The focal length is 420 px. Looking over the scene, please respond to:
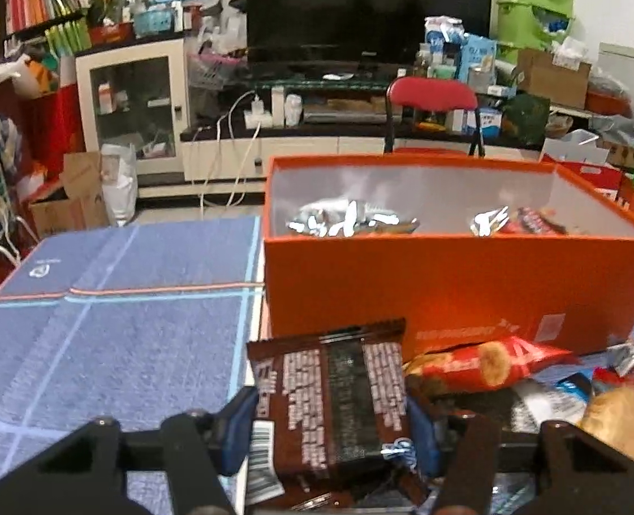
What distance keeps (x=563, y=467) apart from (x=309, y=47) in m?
1.793

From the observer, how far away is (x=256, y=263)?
40.5cm

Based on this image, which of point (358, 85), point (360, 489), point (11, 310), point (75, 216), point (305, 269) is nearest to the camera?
point (360, 489)

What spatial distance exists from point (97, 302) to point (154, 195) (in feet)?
4.268

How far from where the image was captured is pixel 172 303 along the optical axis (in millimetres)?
346

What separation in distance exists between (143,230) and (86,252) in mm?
75

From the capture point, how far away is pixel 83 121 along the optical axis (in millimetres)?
1506

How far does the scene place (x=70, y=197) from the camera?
120.6 centimetres

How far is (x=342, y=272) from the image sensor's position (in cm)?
22.0

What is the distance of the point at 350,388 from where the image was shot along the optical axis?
0.133 m

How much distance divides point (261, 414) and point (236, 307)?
0.713 feet

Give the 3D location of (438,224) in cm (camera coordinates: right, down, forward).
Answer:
(11.6, -3.3, 39.2)

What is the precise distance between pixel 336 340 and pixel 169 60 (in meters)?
1.588

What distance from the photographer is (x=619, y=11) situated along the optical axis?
159.1 cm

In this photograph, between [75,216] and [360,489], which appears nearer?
[360,489]

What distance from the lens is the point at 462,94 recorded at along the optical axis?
124.8 centimetres

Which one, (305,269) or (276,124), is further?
(276,124)

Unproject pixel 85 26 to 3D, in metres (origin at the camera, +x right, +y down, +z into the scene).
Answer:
(-1.050, -1.062, 1.487)

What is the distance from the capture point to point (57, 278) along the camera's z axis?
38.7cm

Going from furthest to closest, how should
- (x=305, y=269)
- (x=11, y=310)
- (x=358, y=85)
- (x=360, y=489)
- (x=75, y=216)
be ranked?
(x=358, y=85) > (x=75, y=216) > (x=11, y=310) > (x=305, y=269) > (x=360, y=489)

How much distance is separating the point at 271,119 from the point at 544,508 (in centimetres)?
152.9

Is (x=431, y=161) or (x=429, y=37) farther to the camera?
(x=429, y=37)

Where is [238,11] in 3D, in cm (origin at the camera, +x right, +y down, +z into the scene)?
(-37.3, -115.9, 171.5)
